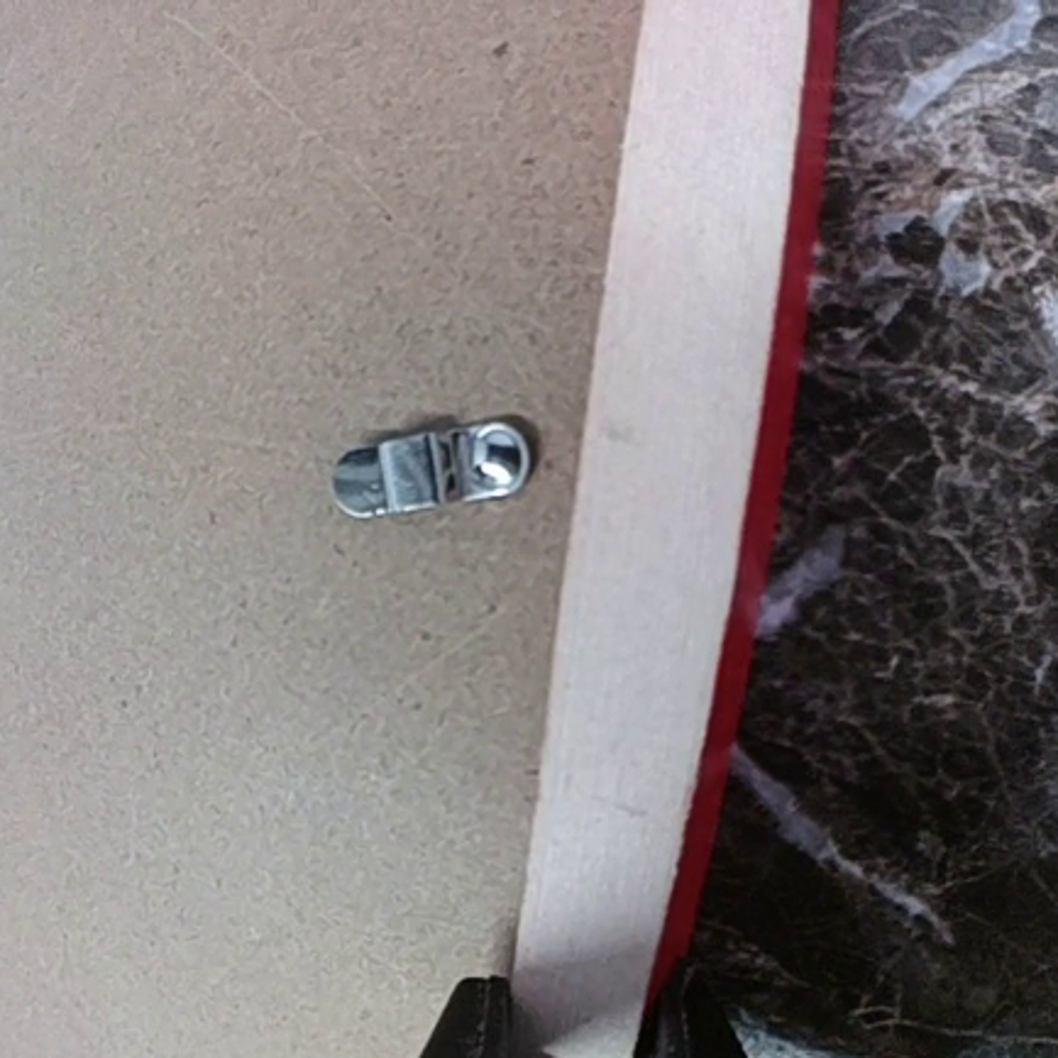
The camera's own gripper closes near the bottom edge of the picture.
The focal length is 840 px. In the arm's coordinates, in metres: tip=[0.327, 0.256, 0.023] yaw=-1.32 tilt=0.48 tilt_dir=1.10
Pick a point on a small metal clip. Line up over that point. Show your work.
Small metal clip: pixel (480, 463)
Going straight down, the gripper lands at: (582, 1012)
Error right in the image ≈ -0.011 m
Error up in the image ≈ 0.065 m
Image right, in the arm's axes = (cos(yaw), sin(yaw)) = (cos(-1.32), sin(-1.32)) = (0.248, -0.969)
Image up, in the arm's axes = (-sin(yaw), cos(yaw)) = (0.969, 0.248)
Move = error right × image right + error up × image up = -0.011 × (0.248, -0.969) + 0.065 × (0.969, 0.248) = (0.060, 0.027) m
New position = tip + move = (0.327, 0.256) + (0.060, 0.027) = (0.387, 0.283) m
Distance to move = √(0.060² + 0.027²) = 0.066 m
Lined up before the move (within 0.02 m)? 0.066 ≥ 0.02, so no
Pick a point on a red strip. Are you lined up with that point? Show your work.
Red strip: pixel (788, 340)
Going straight down, the gripper lands at: (582, 1012)
Error right in the image ≈ 0.022 m
Error up in the image ≈ 0.076 m
Image right, in the arm's axes = (cos(yaw), sin(yaw)) = (cos(-1.32), sin(-1.32)) = (0.248, -0.969)
Image up, in the arm's axes = (-sin(yaw), cos(yaw)) = (0.969, 0.248)
Move = error right × image right + error up × image up = 0.022 × (0.248, -0.969) + 0.076 × (0.969, 0.248) = (0.079, -0.002) m
New position = tip + move = (0.327, 0.256) + (0.079, -0.002) = (0.406, 0.254) m
Distance to move = √(0.079² + (-0.002)²) = 0.079 m
Lined up (within 0.02 m)? 0.079 ≥ 0.02, so no
